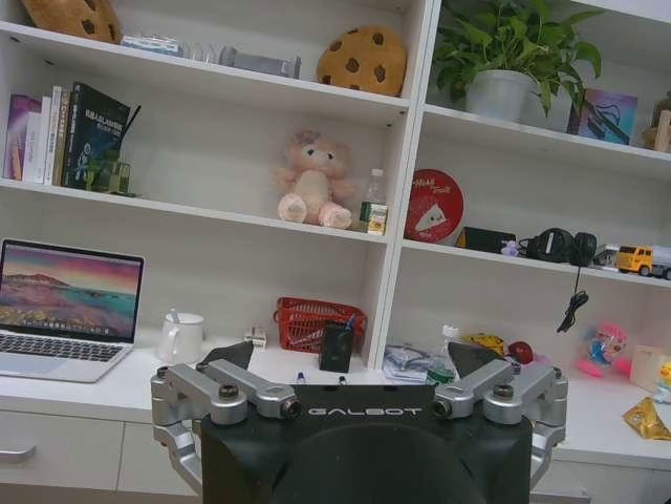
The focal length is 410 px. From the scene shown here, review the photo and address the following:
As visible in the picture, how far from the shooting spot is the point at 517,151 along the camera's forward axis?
4.179ft

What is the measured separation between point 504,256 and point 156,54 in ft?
3.275

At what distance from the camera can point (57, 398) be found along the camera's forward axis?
0.666 meters

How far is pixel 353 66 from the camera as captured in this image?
44.05 inches

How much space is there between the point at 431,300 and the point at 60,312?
40.13 inches

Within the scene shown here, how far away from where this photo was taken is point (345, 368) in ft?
3.277

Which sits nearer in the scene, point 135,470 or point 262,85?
point 135,470

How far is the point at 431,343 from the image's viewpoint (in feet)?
4.378

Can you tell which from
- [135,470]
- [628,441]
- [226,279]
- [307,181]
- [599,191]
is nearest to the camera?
[135,470]

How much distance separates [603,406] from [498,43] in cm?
97.4

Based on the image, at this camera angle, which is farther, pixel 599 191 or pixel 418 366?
pixel 599 191

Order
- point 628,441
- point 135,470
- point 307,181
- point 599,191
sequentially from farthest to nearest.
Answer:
point 599,191 → point 307,181 → point 628,441 → point 135,470

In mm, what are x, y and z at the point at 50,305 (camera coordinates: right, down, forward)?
(-625, 114, 908)

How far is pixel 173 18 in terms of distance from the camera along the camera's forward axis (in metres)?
1.171

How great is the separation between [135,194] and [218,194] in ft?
0.761

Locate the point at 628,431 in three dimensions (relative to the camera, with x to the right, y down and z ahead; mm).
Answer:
(667, 396, 907)

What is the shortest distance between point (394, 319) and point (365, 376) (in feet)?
1.136

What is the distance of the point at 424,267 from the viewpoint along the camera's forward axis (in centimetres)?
131.1

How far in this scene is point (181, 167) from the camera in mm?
1205

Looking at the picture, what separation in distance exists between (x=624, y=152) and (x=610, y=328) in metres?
0.582

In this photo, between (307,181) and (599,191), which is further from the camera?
(599,191)

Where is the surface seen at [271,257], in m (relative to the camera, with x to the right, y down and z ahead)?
(-0.181, 0.011, 1.253)

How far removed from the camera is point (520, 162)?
1.310 metres
